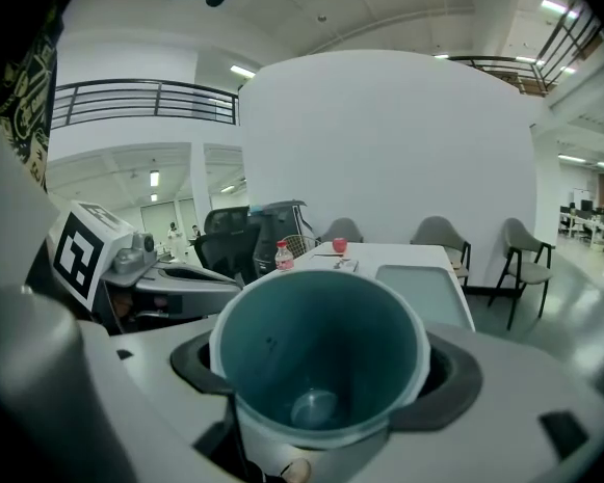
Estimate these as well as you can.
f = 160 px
How far is the grey-green tray at pixel (423, 285) from where the picture was taken, in cm? Leave out the unit.
Answer:
40
Of point (233, 156) and point (348, 248), which one is farther from the camera?
Answer:
point (233, 156)
Could you tell me how far apart the grey-green tray at pixel (423, 285) and point (291, 319) really are, in cm? Leave out the unit.
Answer:
50
From the camera, how far is point (291, 319), in cm? Leave out the unit.
Answer:
9
Please compare point (429, 164) and point (168, 249) and say which is nearer to the camera.
Answer:
point (429, 164)
What is the distance between the camera and point (246, 102), in cm? Leave out the unit.
Answer:
238
Depth of point (292, 169) from the viewer, in cm? Leave out the unit.
Answer:
208
